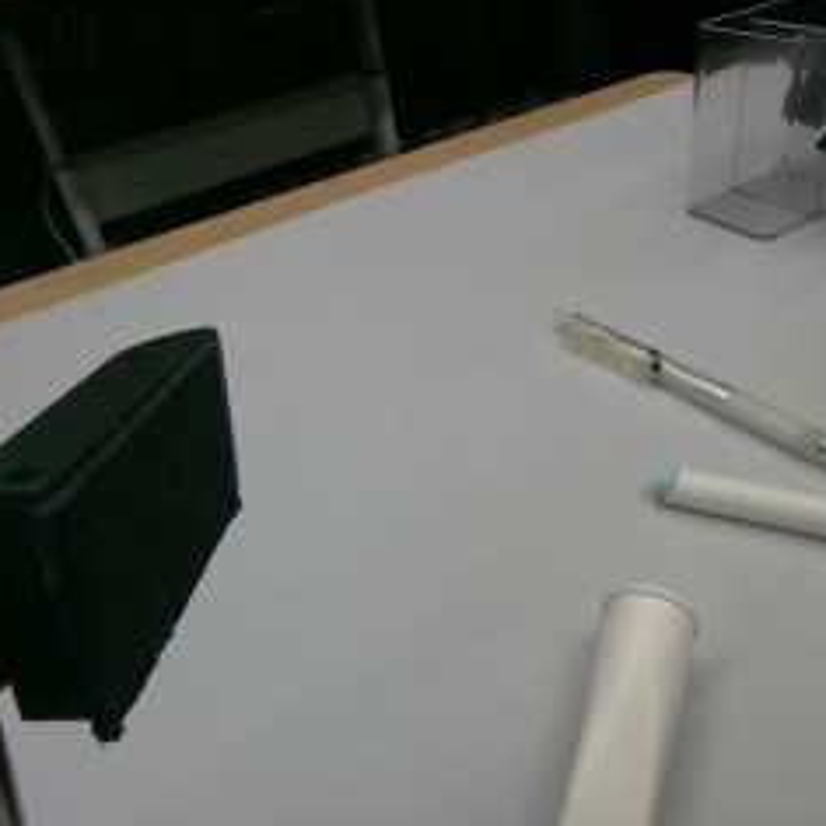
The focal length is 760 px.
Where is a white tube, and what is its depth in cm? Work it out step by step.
Pixel: (649, 624)
Edges: (590, 703), (676, 720)
Size in pixels = √((676 - 590)² + (720 - 703)²) = 88 px
Real size ≈ 2.1 cm
Distance = focal length · real size / size in pixels = 760 · 2.1 / 88 = 18.1 cm
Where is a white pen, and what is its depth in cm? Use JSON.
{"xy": [614, 348], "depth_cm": 33.1}
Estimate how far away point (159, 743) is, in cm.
20.9
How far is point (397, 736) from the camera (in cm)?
20.4
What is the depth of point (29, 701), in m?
0.070
